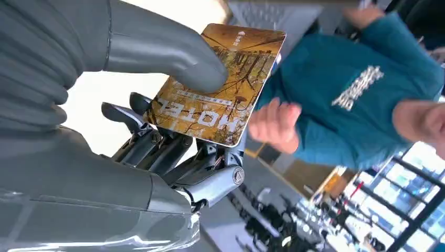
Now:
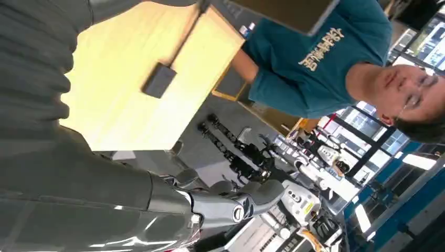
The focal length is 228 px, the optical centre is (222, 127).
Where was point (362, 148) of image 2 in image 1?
[397, 227]
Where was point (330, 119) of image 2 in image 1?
[357, 189]
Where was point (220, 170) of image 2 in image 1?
[234, 232]
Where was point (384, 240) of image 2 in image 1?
out of view
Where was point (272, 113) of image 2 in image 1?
[294, 174]
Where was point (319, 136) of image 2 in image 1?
[346, 206]
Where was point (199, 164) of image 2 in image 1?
[212, 224]
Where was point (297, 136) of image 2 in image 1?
[322, 202]
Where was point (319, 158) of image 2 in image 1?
[347, 231]
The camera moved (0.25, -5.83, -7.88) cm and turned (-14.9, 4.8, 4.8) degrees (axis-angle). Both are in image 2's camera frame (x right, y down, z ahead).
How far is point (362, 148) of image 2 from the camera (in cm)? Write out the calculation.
Match in image 1: (397, 227)
Lens distortion: small
Corrected for the turn = (397, 227) rotated by (14.9, -4.8, -4.8) degrees = (363, 147)
Disparity in x = 363 − 362 = 1 px, too small to triangulate
Estimated depth ≈ 539.8 cm
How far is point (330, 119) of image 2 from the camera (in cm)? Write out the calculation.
Match in image 1: (357, 189)
Lens distortion: small
Corrected for the turn = (357, 189) rotated by (14.9, -4.8, -4.8) degrees = (331, 117)
Disparity in y = 117 − 119 = -2 px, too small to triangulate
Estimated depth ≈ 566.1 cm
